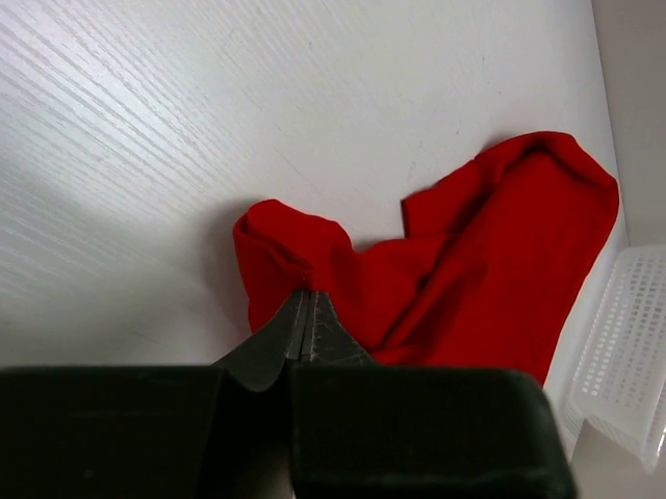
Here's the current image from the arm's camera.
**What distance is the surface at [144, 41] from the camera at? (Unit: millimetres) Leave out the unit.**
147

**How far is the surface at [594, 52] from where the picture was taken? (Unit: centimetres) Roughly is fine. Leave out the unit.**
44

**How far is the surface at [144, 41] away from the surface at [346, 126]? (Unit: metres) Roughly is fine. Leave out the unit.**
0.11

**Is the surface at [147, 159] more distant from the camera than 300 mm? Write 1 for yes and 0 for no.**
0

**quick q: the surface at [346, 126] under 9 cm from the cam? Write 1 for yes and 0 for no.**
0

